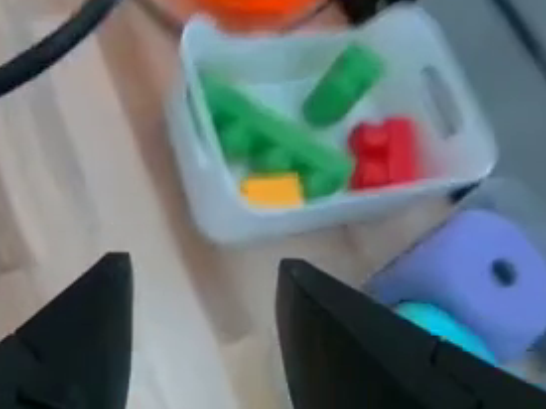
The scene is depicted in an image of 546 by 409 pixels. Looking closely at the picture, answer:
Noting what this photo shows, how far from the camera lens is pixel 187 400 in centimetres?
39.3

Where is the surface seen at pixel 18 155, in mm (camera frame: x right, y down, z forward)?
(-169, -32, 407)

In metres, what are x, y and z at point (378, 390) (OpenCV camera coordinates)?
(0.011, 0.020, 0.074)

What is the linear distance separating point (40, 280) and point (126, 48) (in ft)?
0.64

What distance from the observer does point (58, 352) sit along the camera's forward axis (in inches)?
2.65

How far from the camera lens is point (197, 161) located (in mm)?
410

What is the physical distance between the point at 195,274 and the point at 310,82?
0.19m

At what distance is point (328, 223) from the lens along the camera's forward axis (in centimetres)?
46.0

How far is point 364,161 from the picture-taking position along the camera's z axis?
1.610 ft

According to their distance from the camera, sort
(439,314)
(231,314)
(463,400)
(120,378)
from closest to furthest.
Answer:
(463,400), (120,378), (439,314), (231,314)

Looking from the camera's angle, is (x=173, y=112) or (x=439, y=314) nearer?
(x=439, y=314)

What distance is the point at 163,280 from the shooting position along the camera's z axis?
1.366ft

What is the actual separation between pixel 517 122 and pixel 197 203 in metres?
1.72

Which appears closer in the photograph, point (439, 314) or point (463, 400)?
point (463, 400)

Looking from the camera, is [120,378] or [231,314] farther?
[231,314]

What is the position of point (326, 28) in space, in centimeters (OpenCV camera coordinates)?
(4.3, -15.0, 56.1)

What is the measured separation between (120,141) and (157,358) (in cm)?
15.1

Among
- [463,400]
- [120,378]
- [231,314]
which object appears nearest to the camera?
[463,400]

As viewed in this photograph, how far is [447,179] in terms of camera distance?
0.44 metres

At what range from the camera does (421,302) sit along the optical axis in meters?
0.40

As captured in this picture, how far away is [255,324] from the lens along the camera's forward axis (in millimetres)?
431

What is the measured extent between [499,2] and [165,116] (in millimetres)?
1983

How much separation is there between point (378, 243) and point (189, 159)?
0.16 m
